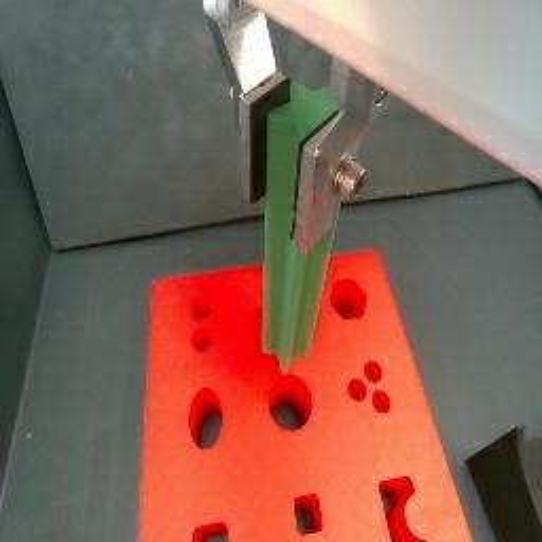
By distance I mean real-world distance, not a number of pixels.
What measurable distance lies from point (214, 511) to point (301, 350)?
11.1 cm

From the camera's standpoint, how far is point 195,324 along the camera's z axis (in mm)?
302

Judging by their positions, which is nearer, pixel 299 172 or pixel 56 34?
pixel 299 172

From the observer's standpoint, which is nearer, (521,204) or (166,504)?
(166,504)

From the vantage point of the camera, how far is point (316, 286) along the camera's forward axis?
0.564 feet

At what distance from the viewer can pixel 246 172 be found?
0.134 m

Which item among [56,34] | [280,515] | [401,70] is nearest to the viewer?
[401,70]

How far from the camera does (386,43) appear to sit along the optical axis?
71 millimetres

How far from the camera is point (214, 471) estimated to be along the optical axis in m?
0.246

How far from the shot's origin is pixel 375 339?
296 mm

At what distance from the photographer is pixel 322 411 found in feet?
0.877

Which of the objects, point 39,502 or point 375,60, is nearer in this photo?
point 375,60

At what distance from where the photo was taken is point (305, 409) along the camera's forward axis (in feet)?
0.948

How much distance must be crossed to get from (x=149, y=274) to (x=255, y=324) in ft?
0.508

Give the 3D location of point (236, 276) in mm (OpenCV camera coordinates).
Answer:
(-28, 2, 327)

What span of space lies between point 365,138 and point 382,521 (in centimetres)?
32.0

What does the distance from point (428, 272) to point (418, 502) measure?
0.709ft

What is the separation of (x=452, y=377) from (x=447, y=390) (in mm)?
13

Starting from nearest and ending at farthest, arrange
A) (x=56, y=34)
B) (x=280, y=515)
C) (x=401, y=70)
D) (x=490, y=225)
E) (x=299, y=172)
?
(x=401, y=70) < (x=299, y=172) < (x=280, y=515) < (x=56, y=34) < (x=490, y=225)

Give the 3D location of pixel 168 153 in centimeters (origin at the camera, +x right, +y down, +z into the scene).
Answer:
(-11.4, -10.7, 39.2)

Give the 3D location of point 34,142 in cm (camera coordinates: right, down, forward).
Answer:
(-26.0, -11.1, 37.2)

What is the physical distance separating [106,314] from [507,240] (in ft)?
1.602

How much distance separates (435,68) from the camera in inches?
2.65
